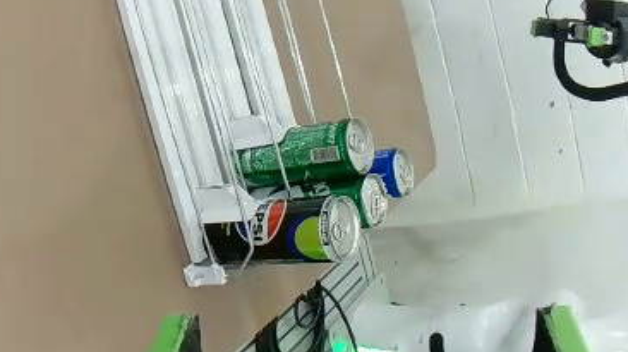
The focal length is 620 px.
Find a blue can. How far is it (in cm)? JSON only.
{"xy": [392, 162], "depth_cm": 61.3}
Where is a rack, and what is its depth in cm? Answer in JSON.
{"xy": [217, 97], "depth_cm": 60.4}
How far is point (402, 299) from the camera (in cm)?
217.9
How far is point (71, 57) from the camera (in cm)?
47.4
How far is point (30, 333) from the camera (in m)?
0.407
